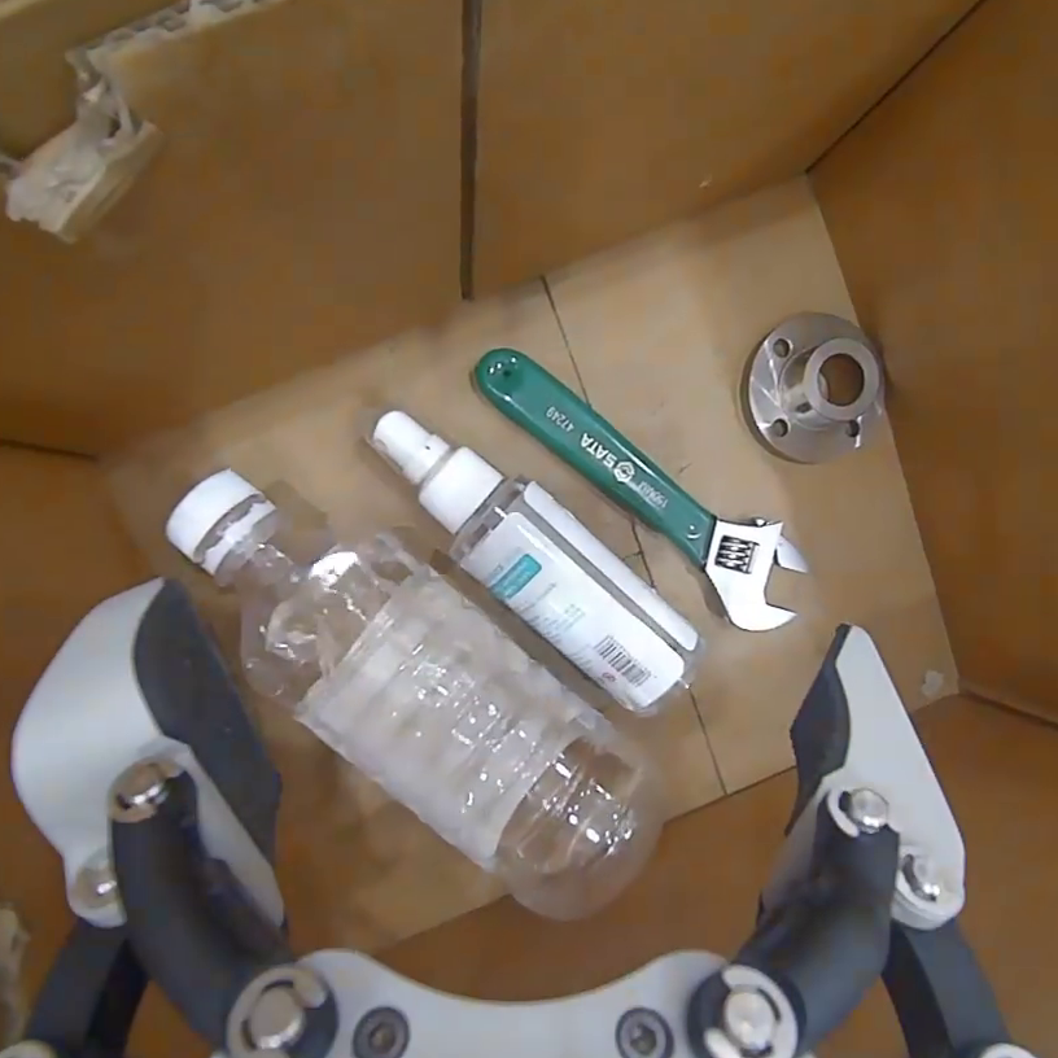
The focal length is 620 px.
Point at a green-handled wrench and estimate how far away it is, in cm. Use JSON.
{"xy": [734, 554], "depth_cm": 25.0}
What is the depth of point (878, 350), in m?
0.253
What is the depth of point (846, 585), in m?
0.264
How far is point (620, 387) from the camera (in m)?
0.247
